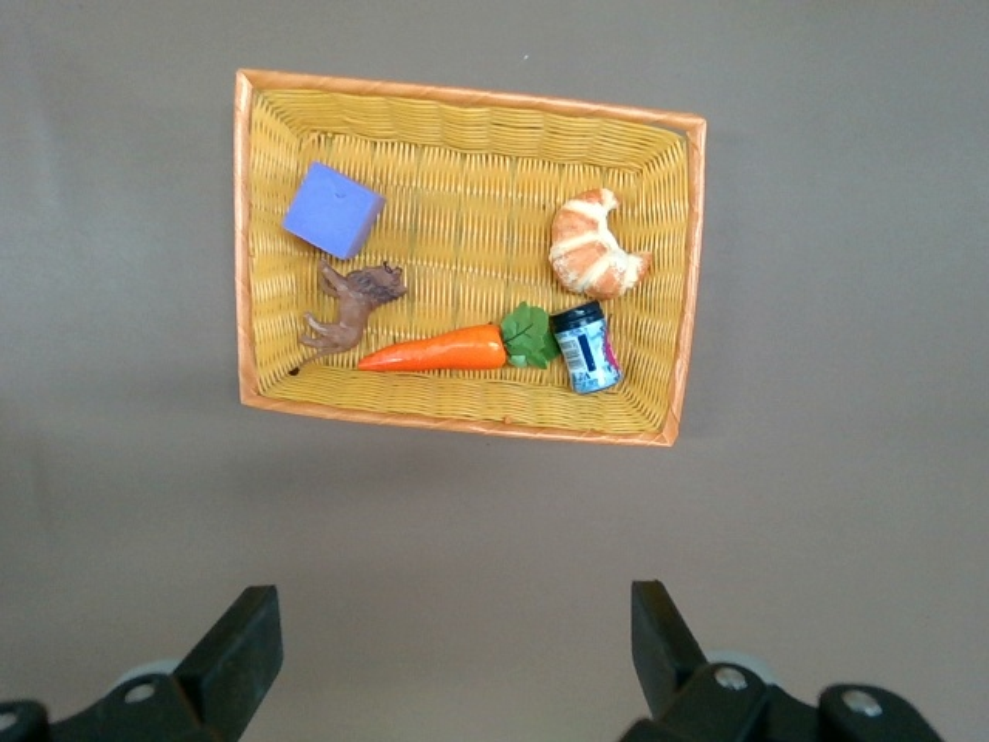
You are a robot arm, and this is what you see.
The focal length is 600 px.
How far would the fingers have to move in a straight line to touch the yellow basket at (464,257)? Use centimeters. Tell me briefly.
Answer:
The gap is 44.3cm.
